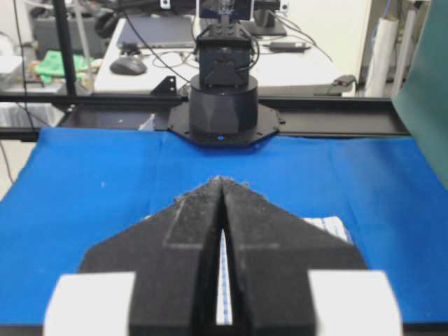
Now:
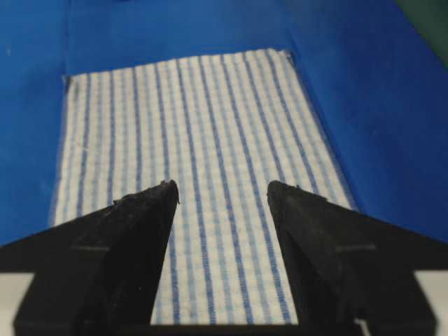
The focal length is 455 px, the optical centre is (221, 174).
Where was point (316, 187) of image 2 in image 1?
out of view
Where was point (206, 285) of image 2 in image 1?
out of view
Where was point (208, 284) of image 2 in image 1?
out of view
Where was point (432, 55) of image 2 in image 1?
out of view
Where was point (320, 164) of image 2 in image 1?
out of view
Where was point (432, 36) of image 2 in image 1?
out of view
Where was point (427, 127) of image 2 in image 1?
out of view
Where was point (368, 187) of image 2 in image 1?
out of view
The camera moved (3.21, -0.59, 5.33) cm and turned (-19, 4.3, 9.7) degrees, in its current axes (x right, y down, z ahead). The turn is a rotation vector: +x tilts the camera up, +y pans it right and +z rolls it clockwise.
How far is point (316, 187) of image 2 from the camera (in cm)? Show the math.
Match in image 1: out of view, so can't triangulate
Depth ~ 41.0 cm
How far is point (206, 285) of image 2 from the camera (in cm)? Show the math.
Match in image 1: out of view, so can't triangulate
Depth ~ 35.5 cm
